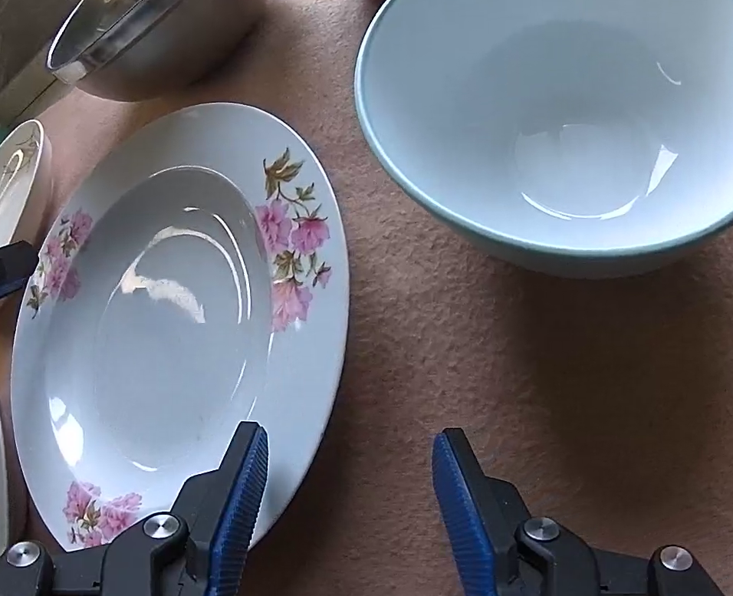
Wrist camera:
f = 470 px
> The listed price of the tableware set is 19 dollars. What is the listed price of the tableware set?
19 dollars
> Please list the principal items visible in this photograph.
Floral plate, pale blue bowl, metal bowl, partly visible dish, gripper fingers
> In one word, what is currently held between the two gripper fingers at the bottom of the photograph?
Nothing
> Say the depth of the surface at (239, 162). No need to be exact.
17 centimeters
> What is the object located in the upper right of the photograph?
It is a pale blue bowl.
